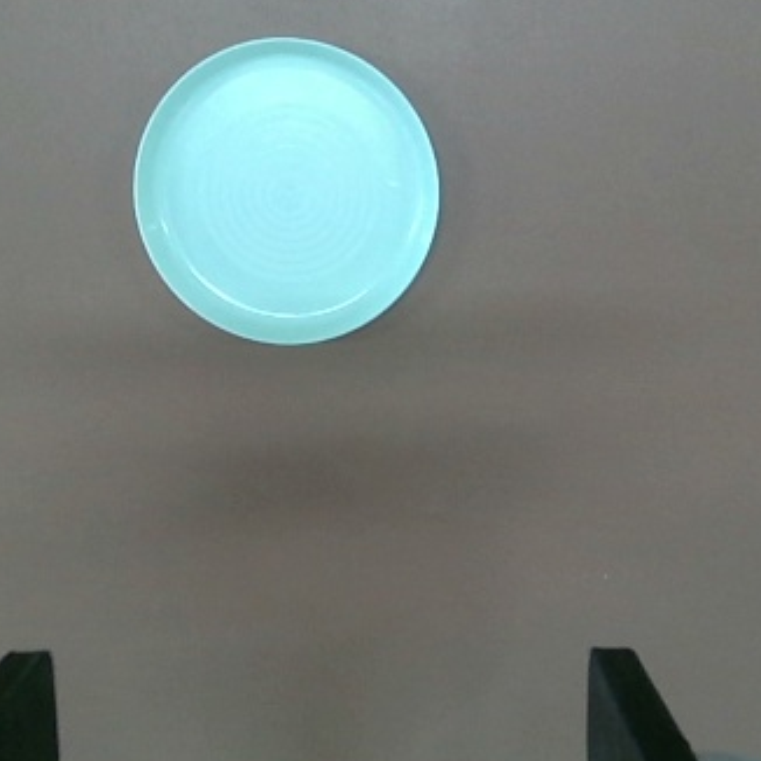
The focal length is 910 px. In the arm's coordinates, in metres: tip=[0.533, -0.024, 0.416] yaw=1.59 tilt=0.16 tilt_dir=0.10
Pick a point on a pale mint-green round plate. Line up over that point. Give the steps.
Pale mint-green round plate: pixel (288, 185)
Going straight down, the gripper lands at: (354, 265)
Gap right in the image ≈ -0.039 m
Gap up in the image ≈ 0.051 m
Image right, in the arm's axes = (cos(yaw), sin(yaw)) = (cos(1.59), sin(1.59)) = (-0.019, 1.000)
Image up, in the arm's axes = (-sin(yaw), cos(yaw)) = (-1.000, -0.019)
Move = gap right × image right + gap up × image up = -0.039 × (-0.019, 1.000) + 0.051 × (-1.000, -0.019) = (-0.050, -0.040) m
Goal = tip + move = (0.533, -0.024) + (-0.050, -0.040) = (0.483, -0.064) m
Length of the move = √((-0.050)² + (-0.040)²) = 0.064 m
Already lined up (within 0.02 m)? 0.064 ≥ 0.02, so no
